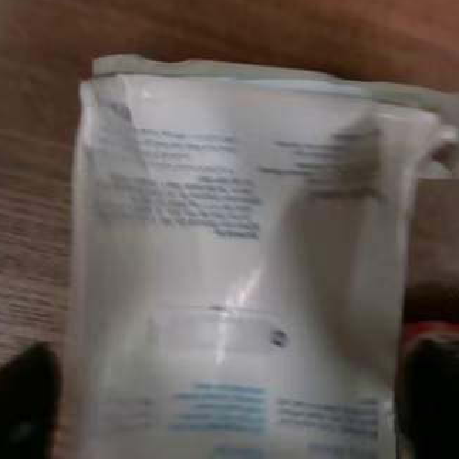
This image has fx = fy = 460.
gripper aim correction toward the white pouch	0.3 cm right, then 3.5 cm up
